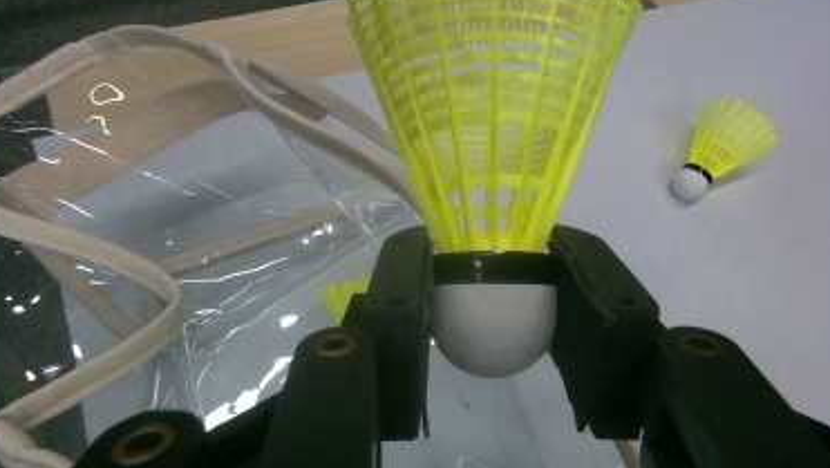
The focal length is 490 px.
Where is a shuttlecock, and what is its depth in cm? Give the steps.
Pixel: (734, 137)
Endpoints: (699, 122), (731, 170)
Size in pixels = √((731 − 699)² + (170 − 122)²) = 58 px
Actual size ≈ 4.7 cm
Distance = focal length × actual size ÷ size in pixels = 490 × 4.7 ÷ 58 = 39.7 cm
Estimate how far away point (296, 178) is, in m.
0.350
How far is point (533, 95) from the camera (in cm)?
7.2
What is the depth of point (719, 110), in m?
0.388
